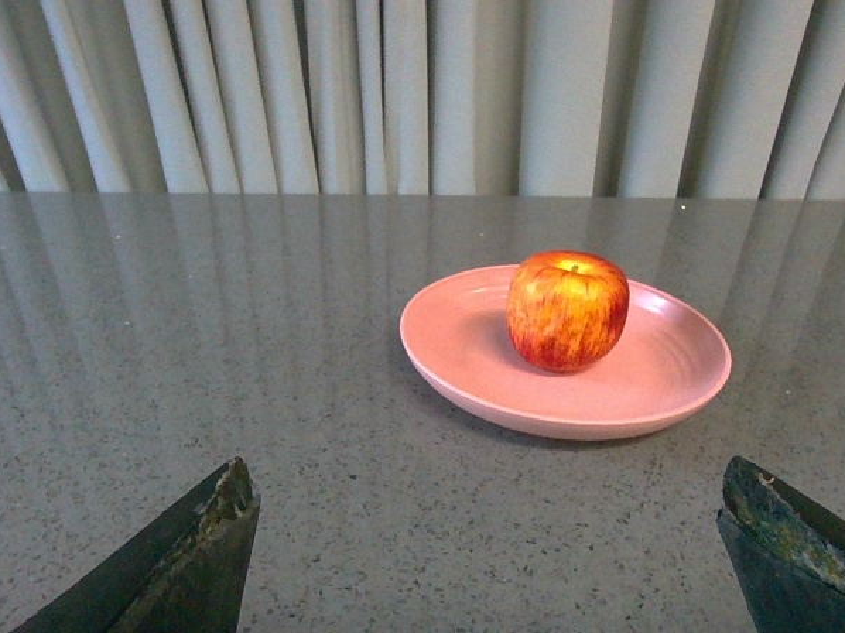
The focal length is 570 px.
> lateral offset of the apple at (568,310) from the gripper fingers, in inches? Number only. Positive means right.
+3
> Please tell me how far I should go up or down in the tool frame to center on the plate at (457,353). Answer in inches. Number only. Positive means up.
-4
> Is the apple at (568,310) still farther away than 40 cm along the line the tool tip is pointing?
no
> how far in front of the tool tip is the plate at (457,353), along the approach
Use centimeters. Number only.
23
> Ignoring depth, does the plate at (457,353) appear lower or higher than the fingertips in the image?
higher
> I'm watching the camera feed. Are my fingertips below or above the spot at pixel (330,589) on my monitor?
above
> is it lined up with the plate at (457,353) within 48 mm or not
no
